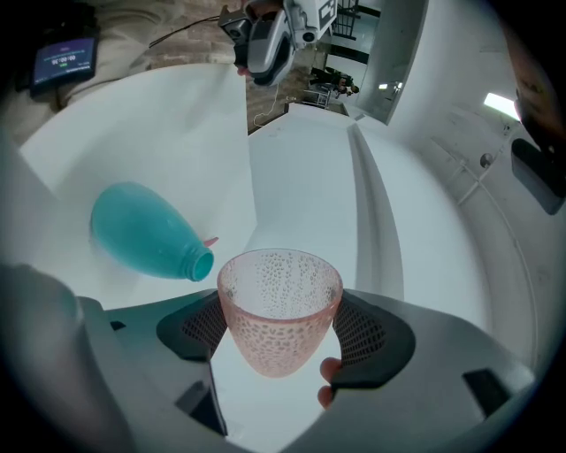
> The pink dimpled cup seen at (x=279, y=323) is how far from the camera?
around 5.1 cm
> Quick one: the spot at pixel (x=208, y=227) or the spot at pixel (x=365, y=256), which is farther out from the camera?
the spot at pixel (x=365, y=256)
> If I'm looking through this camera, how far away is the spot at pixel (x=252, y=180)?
around 96.0 cm
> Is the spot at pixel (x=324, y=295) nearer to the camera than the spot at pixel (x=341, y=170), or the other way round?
the spot at pixel (x=324, y=295)
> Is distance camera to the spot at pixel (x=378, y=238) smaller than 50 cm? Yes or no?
no
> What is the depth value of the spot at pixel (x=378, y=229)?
around 79.4 cm
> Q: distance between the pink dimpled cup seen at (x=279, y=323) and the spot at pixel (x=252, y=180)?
around 100.5 cm
